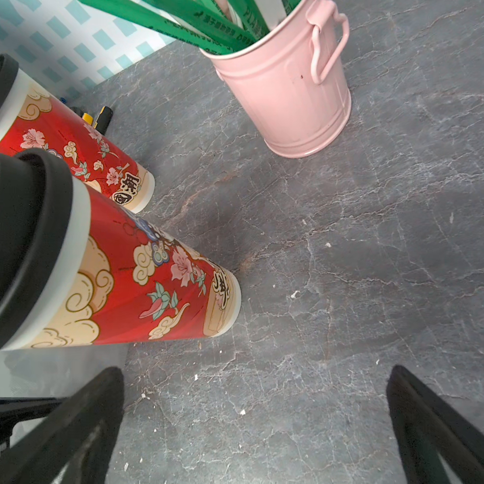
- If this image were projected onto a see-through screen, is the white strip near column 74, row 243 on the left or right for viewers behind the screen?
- right
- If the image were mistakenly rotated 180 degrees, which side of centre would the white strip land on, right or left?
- right
